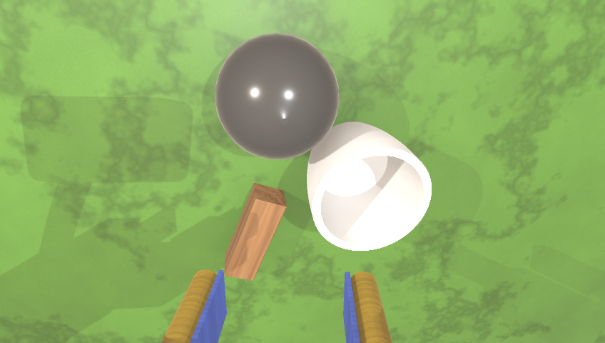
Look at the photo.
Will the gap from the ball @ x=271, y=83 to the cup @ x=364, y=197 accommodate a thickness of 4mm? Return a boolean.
true
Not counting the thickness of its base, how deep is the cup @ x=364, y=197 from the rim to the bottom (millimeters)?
roughly 40mm
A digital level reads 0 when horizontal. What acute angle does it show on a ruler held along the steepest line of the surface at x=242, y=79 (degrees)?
roughly 50 degrees
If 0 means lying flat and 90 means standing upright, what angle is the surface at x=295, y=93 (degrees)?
roughly 23 degrees
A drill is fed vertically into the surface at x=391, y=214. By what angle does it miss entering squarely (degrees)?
roughly 86 degrees
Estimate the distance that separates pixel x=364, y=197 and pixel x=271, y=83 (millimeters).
roughly 111mm
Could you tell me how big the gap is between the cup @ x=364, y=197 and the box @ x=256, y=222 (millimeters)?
roughly 15mm
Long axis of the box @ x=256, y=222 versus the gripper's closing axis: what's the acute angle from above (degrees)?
roughly 67 degrees
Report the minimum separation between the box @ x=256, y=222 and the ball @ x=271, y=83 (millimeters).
roughly 35mm
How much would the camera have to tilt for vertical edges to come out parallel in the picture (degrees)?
roughly 59 degrees
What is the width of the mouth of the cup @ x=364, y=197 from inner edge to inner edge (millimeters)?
roughly 53mm
